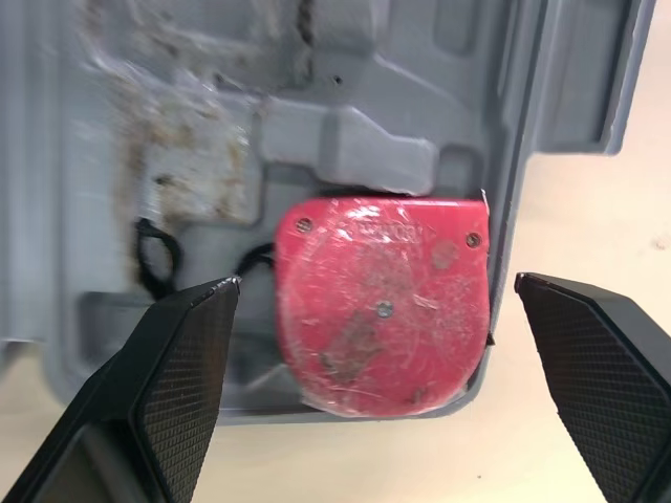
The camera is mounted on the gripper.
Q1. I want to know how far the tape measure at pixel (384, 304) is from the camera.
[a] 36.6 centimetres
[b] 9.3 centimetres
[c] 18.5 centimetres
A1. b

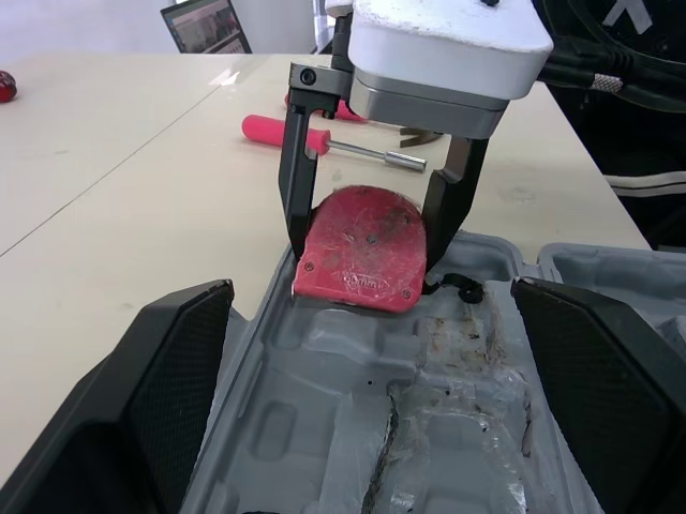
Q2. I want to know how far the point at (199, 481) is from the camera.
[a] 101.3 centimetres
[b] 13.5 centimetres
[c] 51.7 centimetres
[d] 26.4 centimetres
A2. b

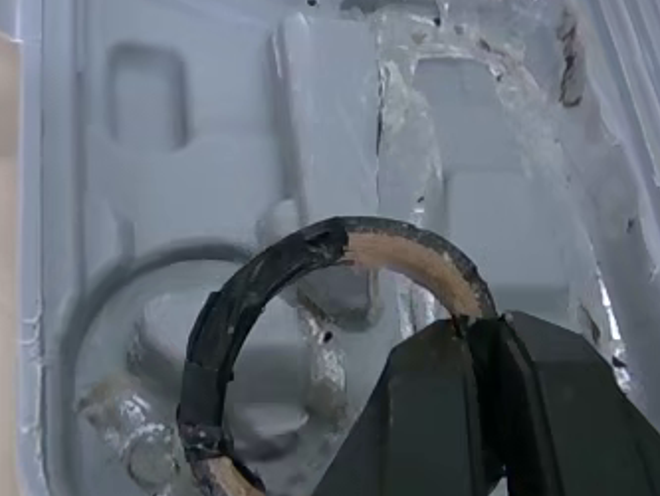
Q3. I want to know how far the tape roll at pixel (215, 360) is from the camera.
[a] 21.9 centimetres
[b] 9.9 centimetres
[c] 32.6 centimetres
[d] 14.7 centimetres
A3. b

